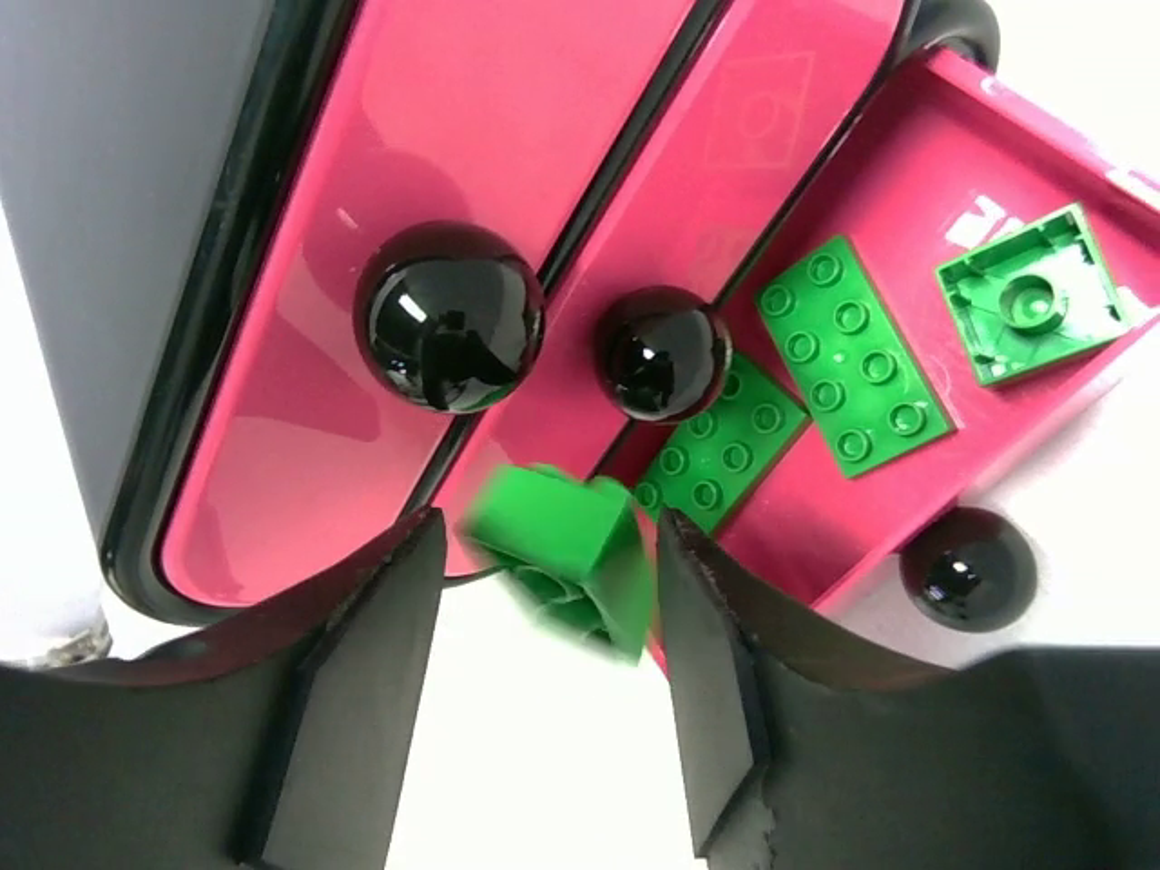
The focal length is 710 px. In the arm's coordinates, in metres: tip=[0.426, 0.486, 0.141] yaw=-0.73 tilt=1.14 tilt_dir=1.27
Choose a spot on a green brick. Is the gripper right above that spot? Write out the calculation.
Green brick: pixel (715, 457)
Spot straight below the gripper: (563, 524)
Gap right in the picture ≈ -0.015 m, ignoring height (the point only appears right of the landing spot because of the viewpoint)
Gap up in the picture ≈ 0.019 m
Picture right, in the arm's axes = (cos(yaw), sin(yaw)) = (cos(-0.73), sin(-0.73)) = (0.745, -0.667)
Picture up, in the arm's axes = (-sin(yaw), cos(yaw)) = (0.667, 0.745)
Move = gap right × picture right + gap up × picture up = -0.015 × (0.745, -0.667) + 0.019 × (0.667, 0.745) = (0.001, 0.024) m
Goal = tip + move = (0.426, 0.486) + (0.001, 0.024) = (0.427, 0.510) m
Distance to move = √(0.001² + 0.024²) = 0.024 m
Lined up (within 0.02 m)? 0.024 ≥ 0.02, so no
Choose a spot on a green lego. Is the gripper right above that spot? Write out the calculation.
Green lego: pixel (876, 408)
Spot straight below the gripper: (563, 524)
Gap right in the picture ≈ 0.036 m
Gap up in the picture ≈ 0.031 m
Picture right, in the arm's axes = (cos(yaw), sin(yaw)) = (cos(-0.73), sin(-0.73)) = (0.745, -0.667)
Picture up, in the arm's axes = (-sin(yaw), cos(yaw)) = (0.667, 0.745)
Move = gap right × picture right + gap up × picture up = 0.036 × (0.745, -0.667) + 0.031 × (0.667, 0.745) = (0.047, -0.001) m
Goal = tip + move = (0.426, 0.486) + (0.047, -0.001) = (0.473, 0.485) m
Distance to move = √(0.047² + (-0.001)²) = 0.047 m
Lined up (within 0.02 m)? 0.047 ≥ 0.02, so no
